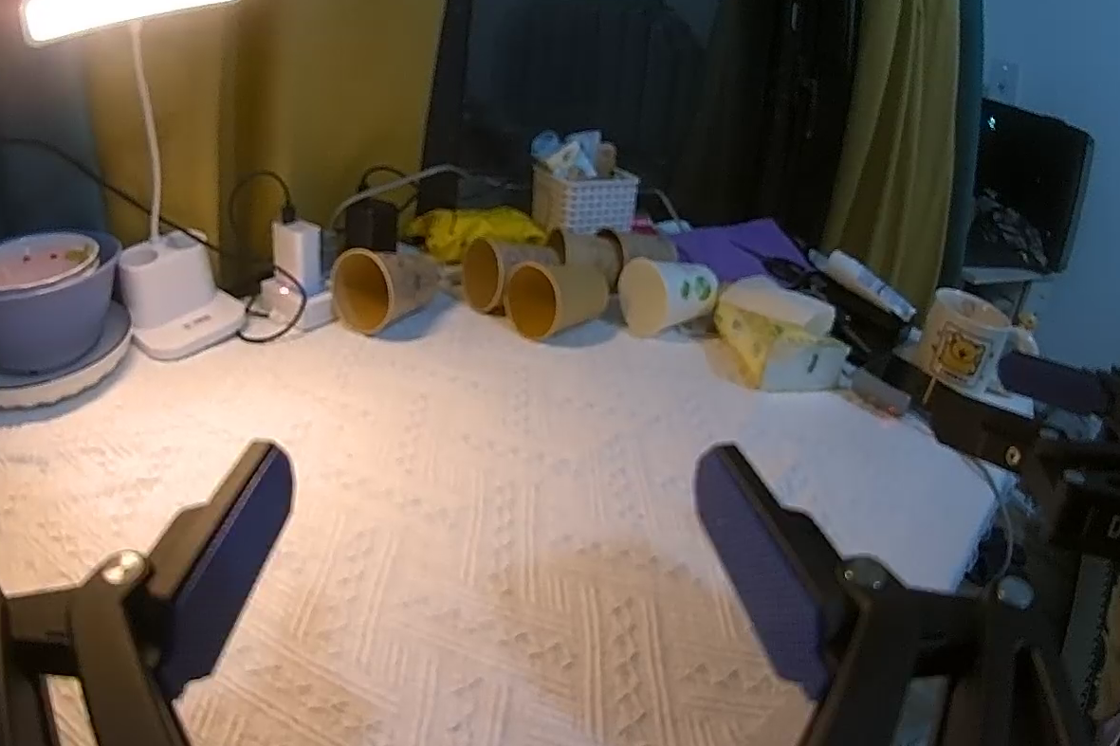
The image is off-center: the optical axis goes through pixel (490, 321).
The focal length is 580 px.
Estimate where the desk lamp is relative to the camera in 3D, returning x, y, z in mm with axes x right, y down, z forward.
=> (-277, 5, 458)
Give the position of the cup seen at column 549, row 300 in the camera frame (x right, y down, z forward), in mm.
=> (54, 0, 530)
